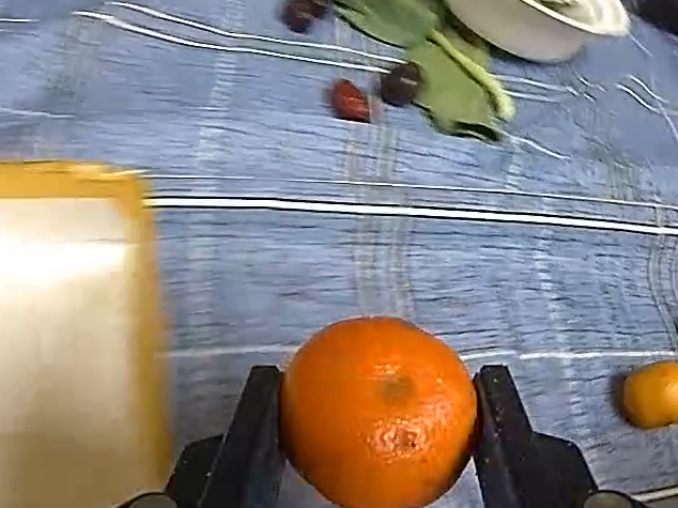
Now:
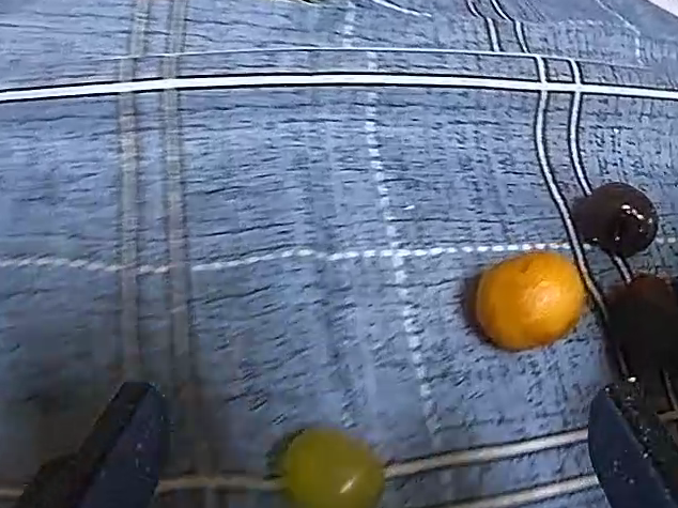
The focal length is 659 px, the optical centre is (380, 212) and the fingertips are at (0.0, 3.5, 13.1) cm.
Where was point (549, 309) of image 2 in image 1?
[670, 400]
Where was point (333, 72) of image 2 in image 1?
[519, 212]
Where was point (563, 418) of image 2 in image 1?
[675, 477]
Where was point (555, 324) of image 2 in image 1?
[674, 412]
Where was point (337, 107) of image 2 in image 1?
[519, 239]
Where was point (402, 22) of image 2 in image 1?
[551, 165]
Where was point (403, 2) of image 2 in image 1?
[551, 147]
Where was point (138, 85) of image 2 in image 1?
[377, 209]
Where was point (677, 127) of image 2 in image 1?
out of view
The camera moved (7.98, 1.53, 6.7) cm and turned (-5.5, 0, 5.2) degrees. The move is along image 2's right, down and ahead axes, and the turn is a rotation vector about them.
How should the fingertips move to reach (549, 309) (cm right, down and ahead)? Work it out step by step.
Match in image 1: (670, 400)
Lens distortion: too large to triangulate
Estimated depth ≈ 18.1 cm
Right of the camera ≈ 4.8 cm
Down from the camera ≈ 2.8 cm
Offset = (right, down, depth) − fingertips = (4.8, 2.8, 18.1) − (0.0, 3.5, 13.1) = (4.8, -0.7, 5.0) cm
Between the fingers? no
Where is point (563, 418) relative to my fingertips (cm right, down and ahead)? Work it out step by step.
Match in image 1: (675, 477)
Lens distortion: too large to triangulate
Estimated depth ≈ 18.6 cm
Right of the camera ≈ 5.5 cm
Down from the camera ≈ 6.2 cm
Offset = (right, down, depth) − fingertips = (5.5, 6.2, 18.6) − (0.0, 3.5, 13.1) = (5.5, 2.7, 5.5) cm
Between the fingers? no
